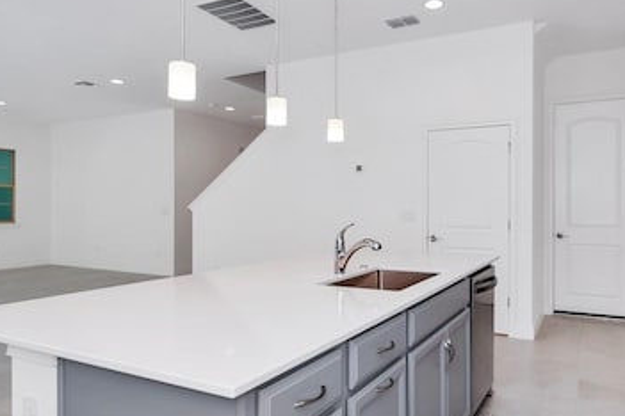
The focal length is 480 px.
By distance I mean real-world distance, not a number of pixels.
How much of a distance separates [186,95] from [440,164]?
3.23m

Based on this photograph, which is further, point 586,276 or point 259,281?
point 586,276

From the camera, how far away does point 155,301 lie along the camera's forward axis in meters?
1.88

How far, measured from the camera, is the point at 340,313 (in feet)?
5.23

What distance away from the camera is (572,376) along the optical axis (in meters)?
3.38

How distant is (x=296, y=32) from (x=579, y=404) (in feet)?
13.1

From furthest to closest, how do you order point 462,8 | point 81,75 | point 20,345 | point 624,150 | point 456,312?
point 81,75 → point 624,150 → point 462,8 → point 456,312 → point 20,345

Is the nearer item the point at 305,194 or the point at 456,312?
the point at 456,312

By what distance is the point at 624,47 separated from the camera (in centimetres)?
485

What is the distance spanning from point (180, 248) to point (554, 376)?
687 cm

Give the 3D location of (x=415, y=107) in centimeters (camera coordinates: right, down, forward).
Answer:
(110, -105, 493)

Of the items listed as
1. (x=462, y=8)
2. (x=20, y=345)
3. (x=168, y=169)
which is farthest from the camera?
(x=168, y=169)

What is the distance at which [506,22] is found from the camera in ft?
14.3

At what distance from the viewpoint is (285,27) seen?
467cm

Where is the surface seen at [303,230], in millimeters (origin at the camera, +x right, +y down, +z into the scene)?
(-82, 269, 5719)

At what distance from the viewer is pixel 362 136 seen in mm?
5257

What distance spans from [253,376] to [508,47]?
435 centimetres

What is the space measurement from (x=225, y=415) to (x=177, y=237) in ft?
26.1

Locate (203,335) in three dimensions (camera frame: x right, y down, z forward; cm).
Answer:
(-30, 36, 137)

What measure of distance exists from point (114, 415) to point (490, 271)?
2303 millimetres

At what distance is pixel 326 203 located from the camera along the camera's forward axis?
5.53 metres

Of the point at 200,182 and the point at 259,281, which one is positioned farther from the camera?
the point at 200,182

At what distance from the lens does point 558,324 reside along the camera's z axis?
4.85 meters
